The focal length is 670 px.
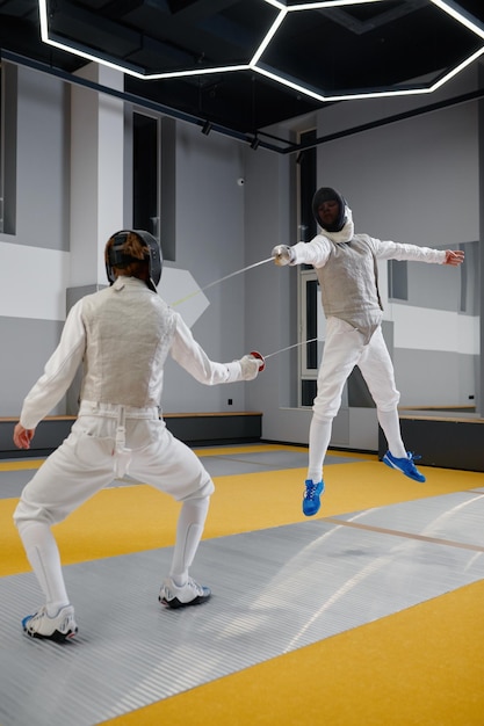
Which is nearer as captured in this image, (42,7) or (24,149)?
(42,7)

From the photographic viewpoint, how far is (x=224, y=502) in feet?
13.2

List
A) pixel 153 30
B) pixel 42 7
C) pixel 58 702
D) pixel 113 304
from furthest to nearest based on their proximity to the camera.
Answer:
pixel 153 30 > pixel 42 7 > pixel 113 304 > pixel 58 702

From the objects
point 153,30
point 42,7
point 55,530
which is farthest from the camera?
point 153,30

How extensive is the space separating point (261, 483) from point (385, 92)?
11.2 ft

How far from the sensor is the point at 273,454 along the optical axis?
6879 millimetres

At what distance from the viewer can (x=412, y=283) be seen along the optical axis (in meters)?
6.59

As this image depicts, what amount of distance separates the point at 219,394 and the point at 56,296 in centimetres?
236

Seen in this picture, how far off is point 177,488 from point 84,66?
5918 millimetres

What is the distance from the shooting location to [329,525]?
3418 mm

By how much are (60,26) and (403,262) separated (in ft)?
12.7

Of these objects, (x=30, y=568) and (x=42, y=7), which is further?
(x=42, y=7)

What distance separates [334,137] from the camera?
7328mm

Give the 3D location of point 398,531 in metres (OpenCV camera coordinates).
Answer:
(0.77, 0.83, 3.30)

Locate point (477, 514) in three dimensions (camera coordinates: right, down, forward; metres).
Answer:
(1.32, 0.85, 3.77)

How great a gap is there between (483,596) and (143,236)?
1657 mm

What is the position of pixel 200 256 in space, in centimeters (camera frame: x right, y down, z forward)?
(-49, -125, 792)

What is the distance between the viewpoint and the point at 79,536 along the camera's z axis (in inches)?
124

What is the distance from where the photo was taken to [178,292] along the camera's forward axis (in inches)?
300

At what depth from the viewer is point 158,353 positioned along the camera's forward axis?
197 cm

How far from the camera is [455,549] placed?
117 inches

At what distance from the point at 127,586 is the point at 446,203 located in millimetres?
5313

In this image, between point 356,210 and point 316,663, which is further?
point 356,210
